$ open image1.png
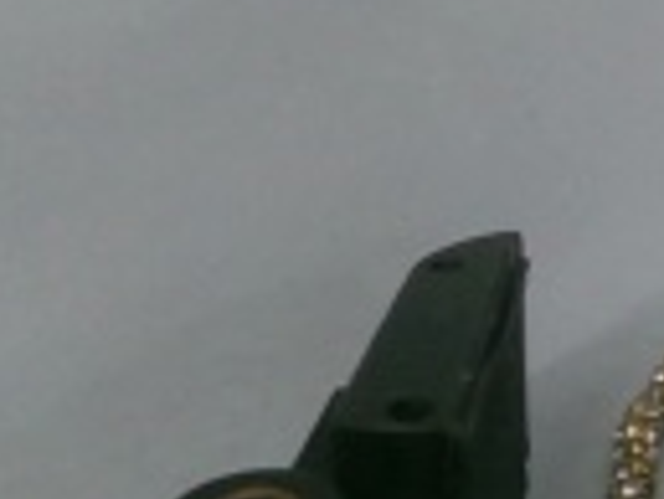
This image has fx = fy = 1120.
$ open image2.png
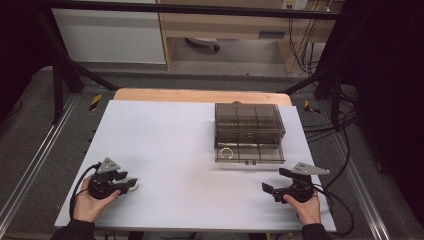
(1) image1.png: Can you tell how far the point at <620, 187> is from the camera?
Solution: Around 5.2 inches.
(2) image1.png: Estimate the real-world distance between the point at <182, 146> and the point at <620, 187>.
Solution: Around 2.1 inches.
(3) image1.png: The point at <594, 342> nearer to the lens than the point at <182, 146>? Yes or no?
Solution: Yes.
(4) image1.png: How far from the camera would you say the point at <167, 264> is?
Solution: Around 5.5 inches.
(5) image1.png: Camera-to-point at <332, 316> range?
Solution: Around 5.2 inches.
